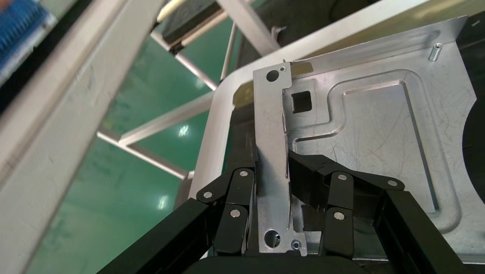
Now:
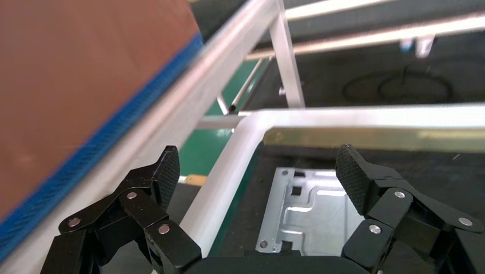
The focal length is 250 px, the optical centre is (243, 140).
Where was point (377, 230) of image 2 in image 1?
on the gripper
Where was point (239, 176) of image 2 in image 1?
[224, 154]
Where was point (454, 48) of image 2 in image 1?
out of view
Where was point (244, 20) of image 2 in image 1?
out of view
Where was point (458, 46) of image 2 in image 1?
out of view
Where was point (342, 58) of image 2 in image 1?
out of view
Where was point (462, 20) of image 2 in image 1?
out of view
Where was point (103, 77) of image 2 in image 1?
out of view
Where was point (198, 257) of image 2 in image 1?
on the gripper
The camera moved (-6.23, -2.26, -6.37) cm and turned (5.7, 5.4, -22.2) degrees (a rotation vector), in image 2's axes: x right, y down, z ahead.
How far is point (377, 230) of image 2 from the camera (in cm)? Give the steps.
Match in image 1: it moves with the camera, so can't triangulate
Depth ≈ 8.1 cm
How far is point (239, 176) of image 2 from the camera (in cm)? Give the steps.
Match in image 1: (224, 154)
Lens distortion: small
Corrected for the turn = (224, 154) rotated by (-5.7, -5.4, 22.2) degrees = (192, 166)
Parallax in x = 192 - 239 = -47 px
Pixels from centre = 192 - 243 = -51 px
Depth = (focal length * move right - pixels from centre * move ahead) / parallax = (250 * (-6.23) - (-51) * (-6.37)) / (-47) = (-1557.5 - 324.87) / (-47) = -1882.37 / (-47) = 40.1 cm
